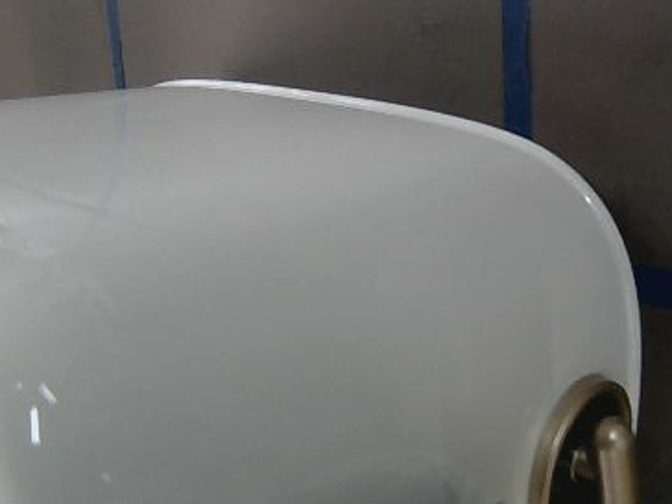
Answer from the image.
Estimate, in the real 3D scene, the distance from the spot at (455,298) to the spot at (216,348). [mm] Number only. 52
Estimate, in the real 3D scene, the distance from the spot at (377,139) to the spot at (198,405). [mm] Number only. 81
Estimate, in the real 3D scene, the distance from the spot at (72,423) to the spot at (434,78). [mm] Number only. 172
Identify the one closer to the camera: the spot at (377,139) or the spot at (434,78). spot at (377,139)
Let me know the depth of the spot at (72,423). [mm] Number only. 122
which is deeper the spot at (205,495) or the spot at (455,298) spot at (455,298)
How far does the spot at (216,348) lie from the point of view of this shot (mm)? Number only. 136
Compute the depth of the spot at (198,405) in camera coordinates. [mm] Number only. 132
